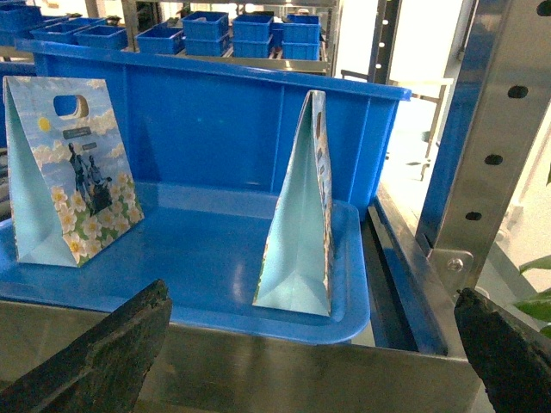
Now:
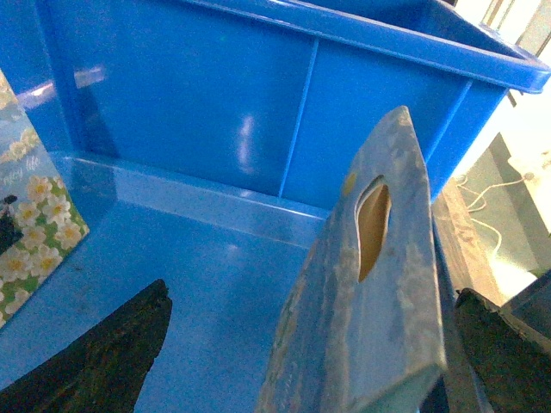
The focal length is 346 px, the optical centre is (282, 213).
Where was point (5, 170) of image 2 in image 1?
[108, 162]
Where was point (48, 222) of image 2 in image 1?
[124, 201]
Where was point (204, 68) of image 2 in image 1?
[220, 110]
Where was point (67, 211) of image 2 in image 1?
[133, 199]
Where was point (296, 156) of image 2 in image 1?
[278, 160]
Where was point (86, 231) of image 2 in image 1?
[142, 217]
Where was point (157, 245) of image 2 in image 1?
[189, 223]
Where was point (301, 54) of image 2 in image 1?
[274, 95]
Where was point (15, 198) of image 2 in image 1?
[111, 179]
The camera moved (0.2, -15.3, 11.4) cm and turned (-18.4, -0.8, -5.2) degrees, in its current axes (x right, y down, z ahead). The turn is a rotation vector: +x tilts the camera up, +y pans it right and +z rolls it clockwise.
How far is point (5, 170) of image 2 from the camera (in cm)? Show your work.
Same point in image 1: (108, 162)
Lens distortion: small
Corrected for the turn = (108, 162) rotated by (18.4, 0.8, 5.2) degrees = (106, 21)
Shift in y = 21 - 170 = -149 px
Pixels from centre = 21 - 213 = -192 px
Depth = (focal length · move down - pixels from centre · move ahead) / shift = (346 · (-15.3) - (-192) · 11.4) / (-149) = (-5293.8 - (-2188.8)) / (-149) = -3105 / (-149) = 20.8 cm
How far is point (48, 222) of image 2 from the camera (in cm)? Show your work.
Same point in image 1: (124, 201)
Lens distortion: small
Corrected for the turn = (124, 201) rotated by (18.4, 0.8, 5.2) degrees = (126, 69)
Shift in y = 69 - 222 = -153 px
Pixels from centre = 69 - 213 = -144 px
Depth = (focal length · move down - pixels from centre · move ahead) / shift = (346 · (-15.3) - (-144) · 11.4) / (-153) = (-5293.8 - (-1641.6)) / (-153) = -3652.2 / (-153) = 23.9 cm
